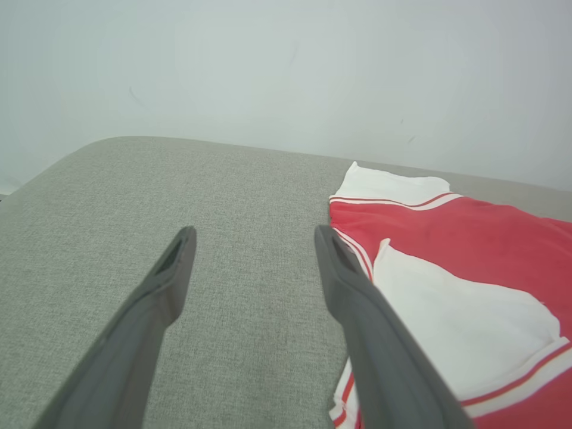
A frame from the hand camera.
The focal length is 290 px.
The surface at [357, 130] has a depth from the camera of 61.1 centimeters.
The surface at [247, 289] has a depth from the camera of 21.7 centimeters.
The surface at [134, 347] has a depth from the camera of 6.2 centimeters.
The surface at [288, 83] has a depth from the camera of 55.9 centimeters.
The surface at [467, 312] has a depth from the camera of 22.8 centimeters.
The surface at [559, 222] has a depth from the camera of 33.1 centimeters.
